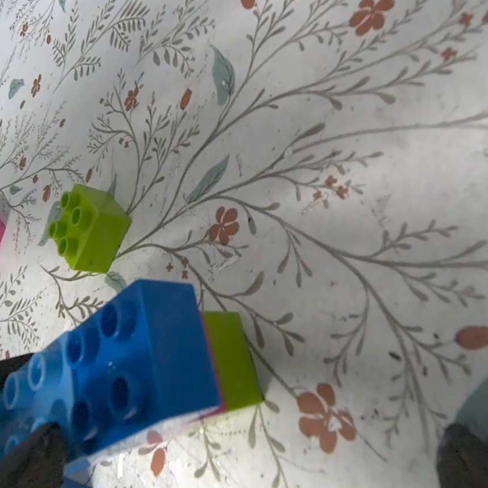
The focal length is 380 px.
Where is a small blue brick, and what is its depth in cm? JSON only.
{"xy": [126, 373], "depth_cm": 8.9}
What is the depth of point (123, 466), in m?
0.17
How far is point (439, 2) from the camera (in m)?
0.12
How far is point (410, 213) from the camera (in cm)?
11.5
